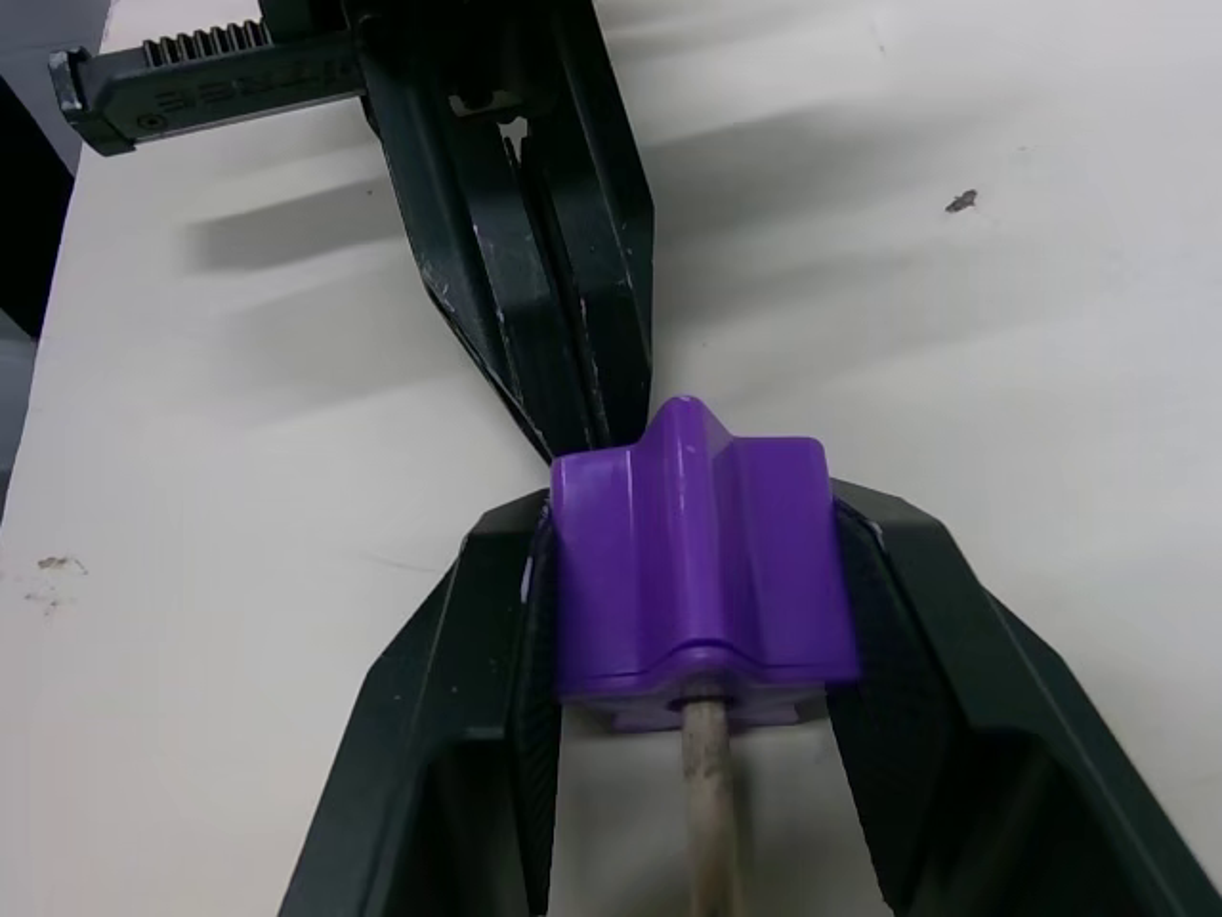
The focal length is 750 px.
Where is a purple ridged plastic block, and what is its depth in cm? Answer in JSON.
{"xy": [701, 587], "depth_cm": 6.9}
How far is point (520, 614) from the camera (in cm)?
6.7
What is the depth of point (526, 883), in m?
0.065
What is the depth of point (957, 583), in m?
0.068
